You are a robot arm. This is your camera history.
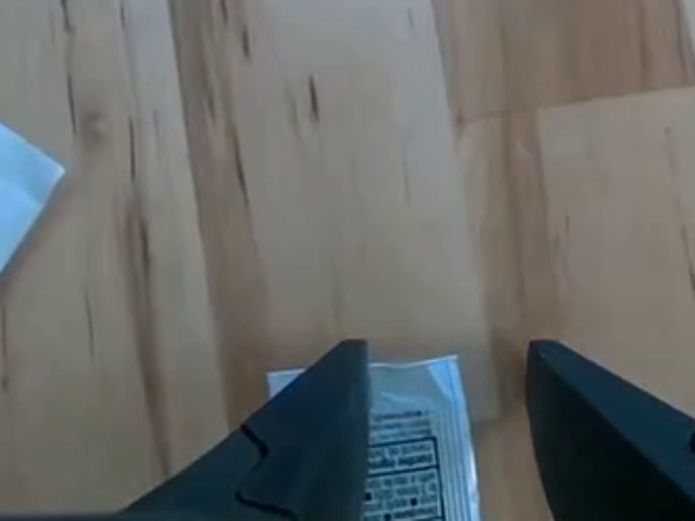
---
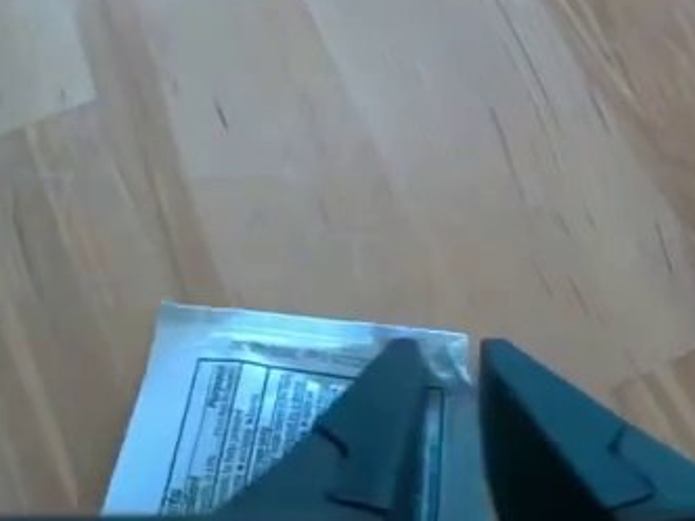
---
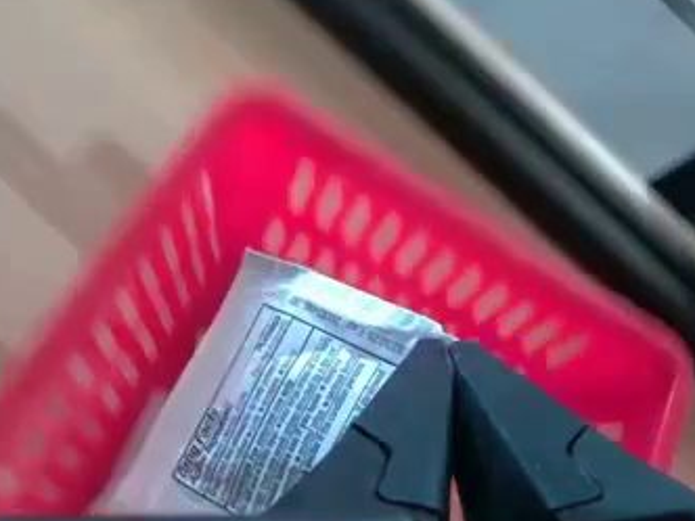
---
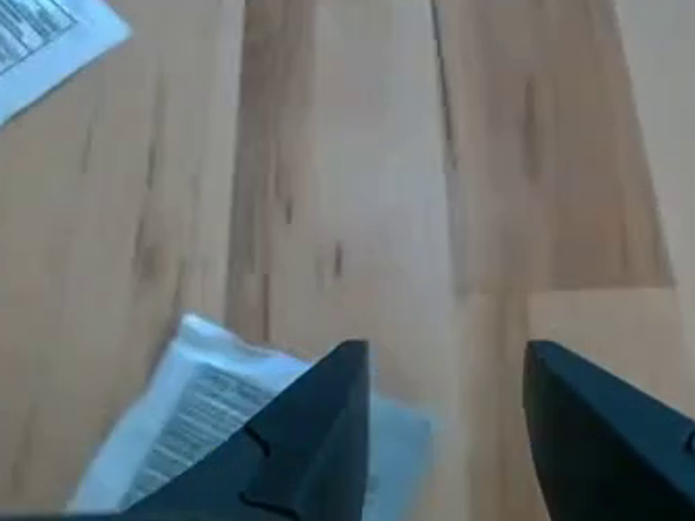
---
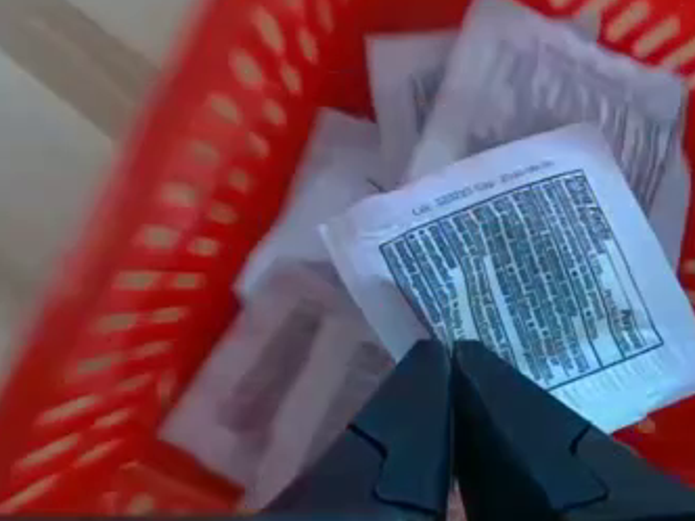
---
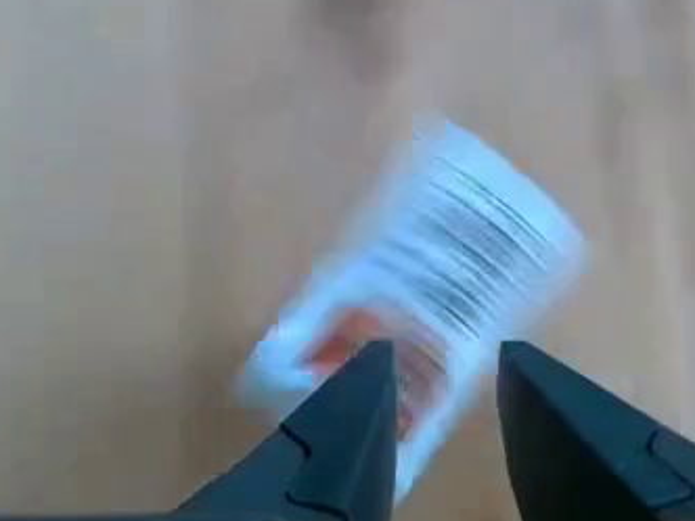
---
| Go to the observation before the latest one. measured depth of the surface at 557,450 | 2.7 inches |
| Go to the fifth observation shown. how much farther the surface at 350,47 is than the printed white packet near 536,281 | 0.8 inches |
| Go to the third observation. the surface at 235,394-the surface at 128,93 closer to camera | the surface at 235,394 |
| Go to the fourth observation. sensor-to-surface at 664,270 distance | 5.2 inches |
